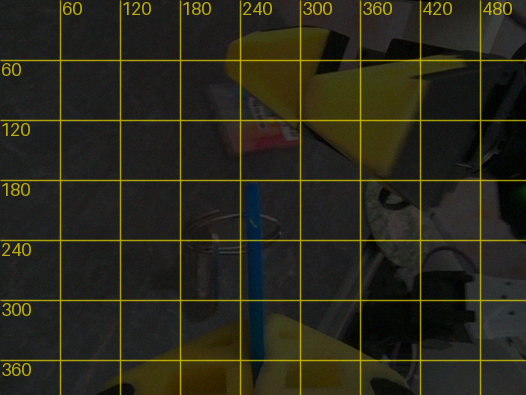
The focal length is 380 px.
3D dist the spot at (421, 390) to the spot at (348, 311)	18.3 cm
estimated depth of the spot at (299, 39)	20.2 cm
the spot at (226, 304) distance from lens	41.3 cm
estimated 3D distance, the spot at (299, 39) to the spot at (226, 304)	29.8 cm
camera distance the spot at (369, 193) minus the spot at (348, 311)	12.1 cm
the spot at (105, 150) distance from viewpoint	38.1 cm
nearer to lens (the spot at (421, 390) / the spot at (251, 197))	The spot at (251, 197)
